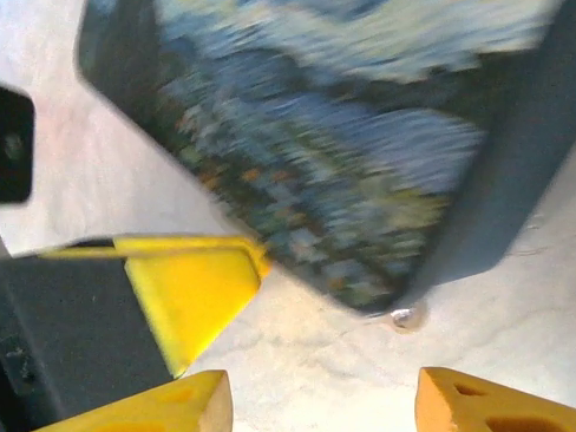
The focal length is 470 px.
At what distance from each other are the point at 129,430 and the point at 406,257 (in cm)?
6.3

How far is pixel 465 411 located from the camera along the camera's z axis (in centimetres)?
7.0

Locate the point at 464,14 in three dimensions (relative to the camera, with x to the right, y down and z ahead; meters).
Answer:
(0.035, -0.040, 0.090)

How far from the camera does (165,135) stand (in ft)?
0.513

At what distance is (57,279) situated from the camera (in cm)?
12.2

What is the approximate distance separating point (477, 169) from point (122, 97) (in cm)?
13.2

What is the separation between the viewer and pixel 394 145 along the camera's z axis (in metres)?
0.102

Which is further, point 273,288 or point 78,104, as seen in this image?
point 78,104

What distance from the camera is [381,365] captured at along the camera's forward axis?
0.183 metres

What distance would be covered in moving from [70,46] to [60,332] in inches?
12.57

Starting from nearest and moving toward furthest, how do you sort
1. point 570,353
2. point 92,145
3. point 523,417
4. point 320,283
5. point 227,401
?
point 523,417 < point 227,401 < point 320,283 < point 570,353 < point 92,145

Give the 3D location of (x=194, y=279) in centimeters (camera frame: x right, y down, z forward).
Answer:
(-2.6, 1.8, 13.3)

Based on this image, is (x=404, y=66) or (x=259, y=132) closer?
(x=404, y=66)

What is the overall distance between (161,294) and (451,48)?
0.305 feet

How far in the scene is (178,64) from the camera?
0.150 metres

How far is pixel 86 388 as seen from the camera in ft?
0.400

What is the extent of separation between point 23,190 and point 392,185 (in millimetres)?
149

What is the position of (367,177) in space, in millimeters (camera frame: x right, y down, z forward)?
(19, -9, 107)

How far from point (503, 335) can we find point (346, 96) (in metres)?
0.100

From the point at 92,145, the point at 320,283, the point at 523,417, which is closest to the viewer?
the point at 523,417

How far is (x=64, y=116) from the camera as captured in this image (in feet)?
1.241

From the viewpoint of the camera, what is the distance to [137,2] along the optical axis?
166 millimetres
